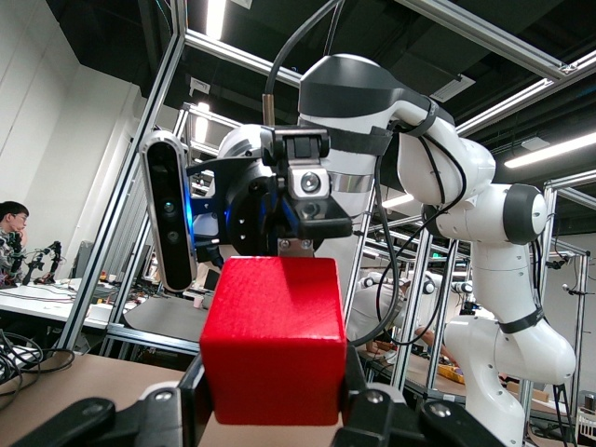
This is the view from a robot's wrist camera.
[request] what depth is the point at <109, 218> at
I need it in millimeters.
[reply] roughly 1158 mm
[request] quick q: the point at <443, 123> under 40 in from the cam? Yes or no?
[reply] yes
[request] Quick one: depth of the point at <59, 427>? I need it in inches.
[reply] roughly 3.8 in
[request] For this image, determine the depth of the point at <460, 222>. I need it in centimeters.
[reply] roughly 63.7 cm
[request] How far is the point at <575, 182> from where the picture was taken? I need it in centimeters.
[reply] roughly 168.1 cm
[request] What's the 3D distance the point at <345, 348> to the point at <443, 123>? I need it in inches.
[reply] roughly 17.3 in
